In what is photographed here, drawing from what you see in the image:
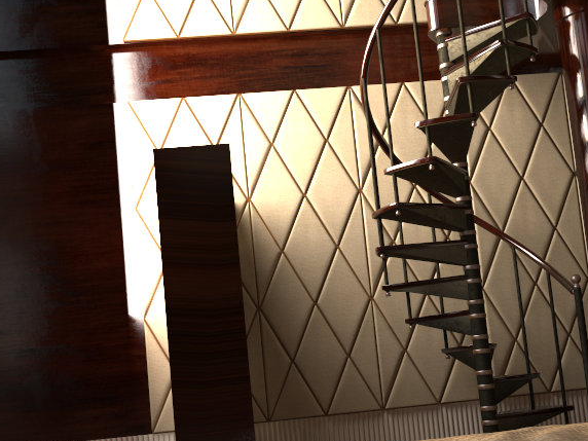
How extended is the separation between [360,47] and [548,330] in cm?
189

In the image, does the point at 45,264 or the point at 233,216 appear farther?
the point at 45,264

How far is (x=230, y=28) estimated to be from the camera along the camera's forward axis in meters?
5.06

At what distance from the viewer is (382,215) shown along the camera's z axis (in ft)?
14.1

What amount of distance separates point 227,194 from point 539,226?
2.08 meters

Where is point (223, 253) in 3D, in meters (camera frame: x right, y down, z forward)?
(-0.28, 0.13, 3.61)

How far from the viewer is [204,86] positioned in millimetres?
5091

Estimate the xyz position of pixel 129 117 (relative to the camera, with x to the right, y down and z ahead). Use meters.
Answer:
(-0.88, -0.55, 4.94)

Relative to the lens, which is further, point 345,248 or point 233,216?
point 345,248

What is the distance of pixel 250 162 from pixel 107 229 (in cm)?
84

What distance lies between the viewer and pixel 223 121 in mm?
4961

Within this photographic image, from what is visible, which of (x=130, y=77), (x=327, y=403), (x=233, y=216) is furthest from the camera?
(x=130, y=77)

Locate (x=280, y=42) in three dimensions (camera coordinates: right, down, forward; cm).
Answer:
(-8, -100, 516)

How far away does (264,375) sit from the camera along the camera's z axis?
187 inches

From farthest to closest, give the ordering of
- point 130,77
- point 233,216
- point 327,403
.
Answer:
point 130,77 > point 327,403 > point 233,216

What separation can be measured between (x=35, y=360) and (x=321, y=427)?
1.52 meters

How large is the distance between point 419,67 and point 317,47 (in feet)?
3.87

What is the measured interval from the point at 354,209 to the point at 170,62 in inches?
51.5

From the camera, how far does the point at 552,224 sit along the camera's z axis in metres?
4.98

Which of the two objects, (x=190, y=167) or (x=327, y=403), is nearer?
(x=190, y=167)

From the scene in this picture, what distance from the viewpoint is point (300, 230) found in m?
4.88

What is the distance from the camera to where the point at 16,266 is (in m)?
4.79

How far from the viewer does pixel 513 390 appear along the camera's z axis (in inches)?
172
